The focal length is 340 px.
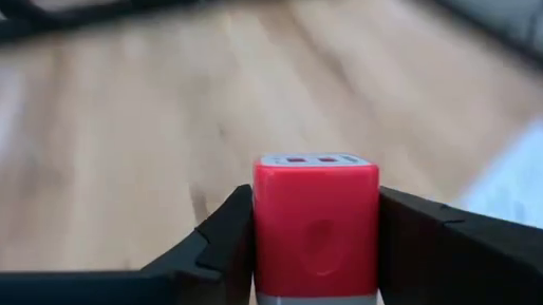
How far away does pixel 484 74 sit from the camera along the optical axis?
351 millimetres

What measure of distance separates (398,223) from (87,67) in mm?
424

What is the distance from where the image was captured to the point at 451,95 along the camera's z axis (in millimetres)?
331

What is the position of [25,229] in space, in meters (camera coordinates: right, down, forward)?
(-0.181, 0.057, 0.250)

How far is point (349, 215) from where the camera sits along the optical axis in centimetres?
8.3

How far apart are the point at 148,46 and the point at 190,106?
144mm

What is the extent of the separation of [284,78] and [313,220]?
297 millimetres

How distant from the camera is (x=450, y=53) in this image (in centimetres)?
38.2

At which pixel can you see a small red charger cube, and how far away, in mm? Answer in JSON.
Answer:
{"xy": [316, 226], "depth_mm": 83}

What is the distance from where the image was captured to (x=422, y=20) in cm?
43.7

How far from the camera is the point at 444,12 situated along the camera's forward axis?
439 millimetres

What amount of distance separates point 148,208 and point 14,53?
0.341 m

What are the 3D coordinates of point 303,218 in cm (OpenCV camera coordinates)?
(0.8, 1.6, 8.2)

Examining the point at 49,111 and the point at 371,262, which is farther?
the point at 49,111

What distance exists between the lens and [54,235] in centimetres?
24.5

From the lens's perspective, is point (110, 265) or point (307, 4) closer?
point (110, 265)

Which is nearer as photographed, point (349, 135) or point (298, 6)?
point (349, 135)

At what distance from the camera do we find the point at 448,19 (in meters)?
0.435
